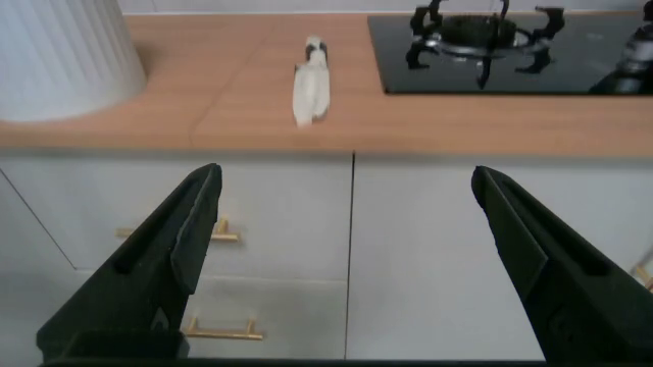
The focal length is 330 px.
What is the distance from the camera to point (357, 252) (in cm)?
43.8

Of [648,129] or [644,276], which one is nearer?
[648,129]

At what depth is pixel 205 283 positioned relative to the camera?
1.645 ft

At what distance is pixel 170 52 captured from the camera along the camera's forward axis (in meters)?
0.516

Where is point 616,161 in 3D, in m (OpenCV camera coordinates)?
(0.292, -0.021, 0.329)

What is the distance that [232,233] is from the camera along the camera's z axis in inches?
15.39

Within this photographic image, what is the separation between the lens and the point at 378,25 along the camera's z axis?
631mm

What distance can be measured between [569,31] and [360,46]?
39.3 centimetres

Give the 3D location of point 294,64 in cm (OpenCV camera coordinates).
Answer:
(-4.3, -16.6, 46.5)

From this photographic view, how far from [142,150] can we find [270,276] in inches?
9.81

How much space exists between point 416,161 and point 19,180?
0.439 m

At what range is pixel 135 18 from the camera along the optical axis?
0.721 metres

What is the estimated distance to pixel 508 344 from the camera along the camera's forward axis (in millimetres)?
627

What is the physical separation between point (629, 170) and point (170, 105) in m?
0.486

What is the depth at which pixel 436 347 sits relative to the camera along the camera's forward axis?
63.8 cm

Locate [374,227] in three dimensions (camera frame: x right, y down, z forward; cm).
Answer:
(6.1, 5.5, 40.4)

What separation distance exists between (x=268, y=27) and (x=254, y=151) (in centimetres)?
41.8

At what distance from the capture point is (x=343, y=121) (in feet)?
1.078

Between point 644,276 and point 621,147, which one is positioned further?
point 644,276

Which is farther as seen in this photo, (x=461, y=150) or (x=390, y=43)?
(x=390, y=43)

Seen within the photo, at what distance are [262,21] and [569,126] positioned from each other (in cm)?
58.7
